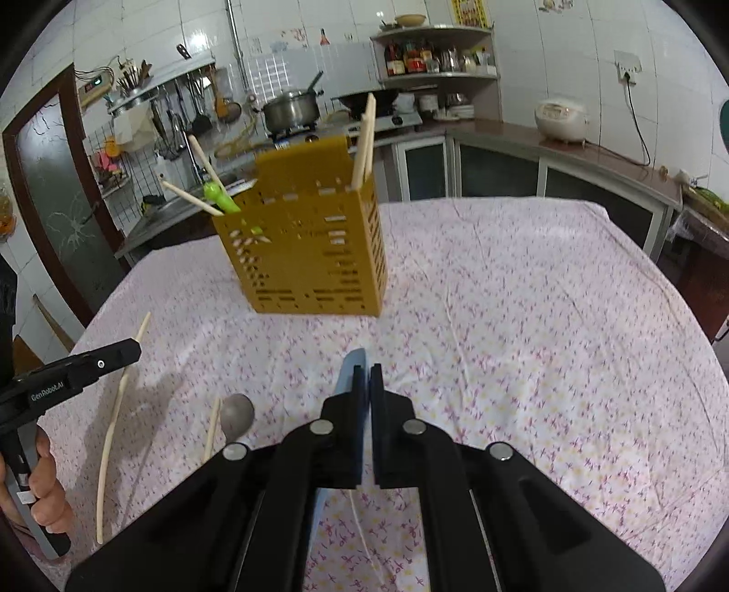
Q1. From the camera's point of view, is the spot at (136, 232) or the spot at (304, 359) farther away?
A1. The spot at (136, 232)

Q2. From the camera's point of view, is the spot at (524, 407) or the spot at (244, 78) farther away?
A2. The spot at (244, 78)

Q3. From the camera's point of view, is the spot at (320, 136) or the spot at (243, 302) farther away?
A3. The spot at (320, 136)

